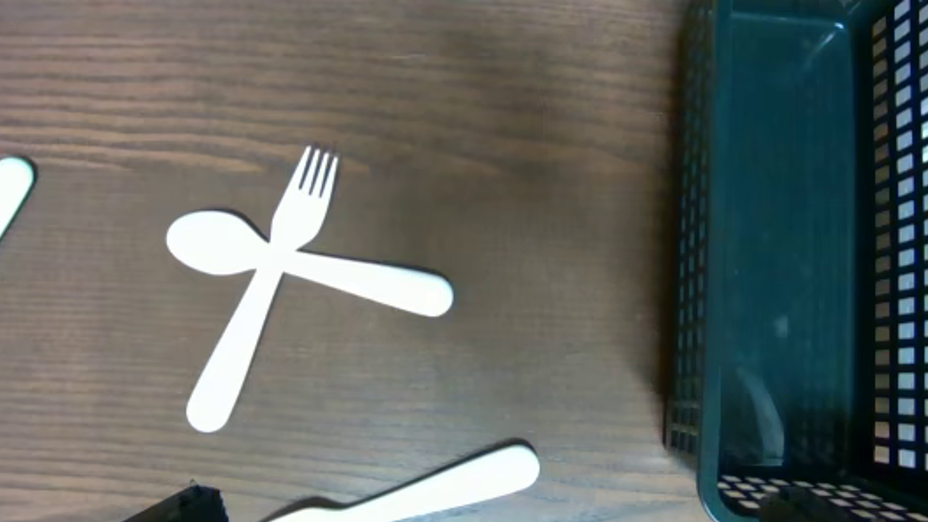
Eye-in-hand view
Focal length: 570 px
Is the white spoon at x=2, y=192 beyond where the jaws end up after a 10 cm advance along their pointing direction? yes
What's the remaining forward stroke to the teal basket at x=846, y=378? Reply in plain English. About 19.4 cm along the axis.
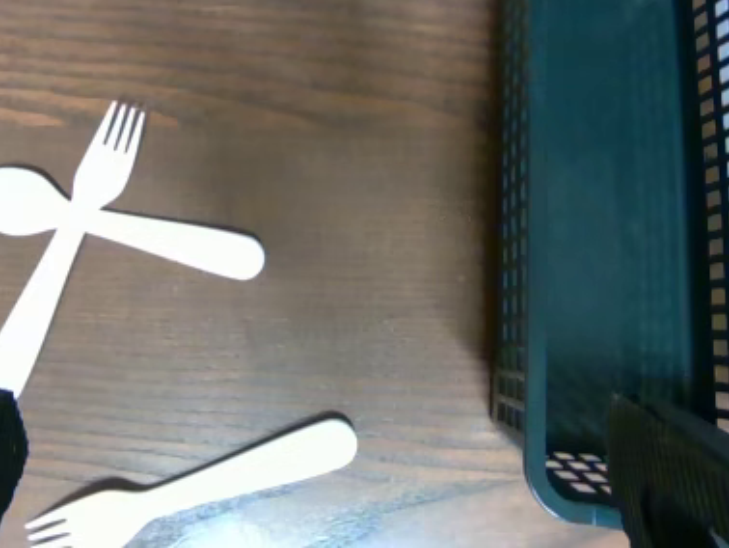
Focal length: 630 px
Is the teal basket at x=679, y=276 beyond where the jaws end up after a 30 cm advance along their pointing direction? no
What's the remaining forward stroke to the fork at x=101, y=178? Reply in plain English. About 23.1 cm along the axis.
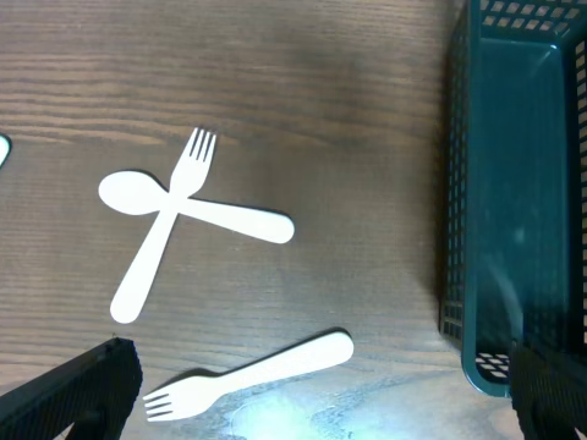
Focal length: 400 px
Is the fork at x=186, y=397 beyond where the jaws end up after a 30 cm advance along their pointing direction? no
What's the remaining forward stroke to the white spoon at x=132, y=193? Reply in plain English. About 22.4 cm along the axis.
